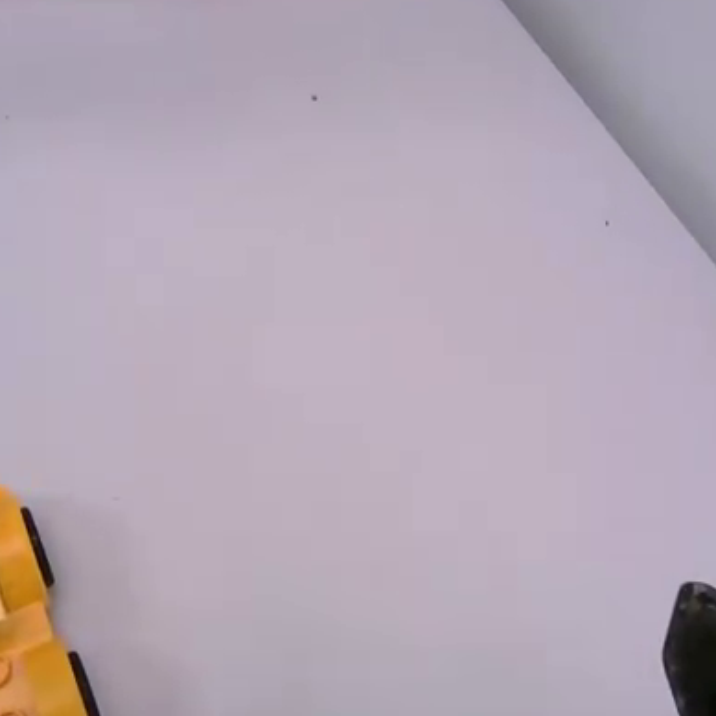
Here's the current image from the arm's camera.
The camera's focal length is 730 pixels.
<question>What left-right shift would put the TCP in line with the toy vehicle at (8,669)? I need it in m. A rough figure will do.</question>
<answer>The lateral move that lines the hand up with the toy vehicle at (8,669) is 0.09 m left.</answer>
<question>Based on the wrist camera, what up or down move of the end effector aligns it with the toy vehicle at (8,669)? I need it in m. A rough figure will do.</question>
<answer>In the gripper frame, the vertical correction needed to align with the toy vehicle at (8,669) is 0.09 m down.</answer>
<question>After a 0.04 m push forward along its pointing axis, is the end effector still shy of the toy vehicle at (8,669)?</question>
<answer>yes</answer>
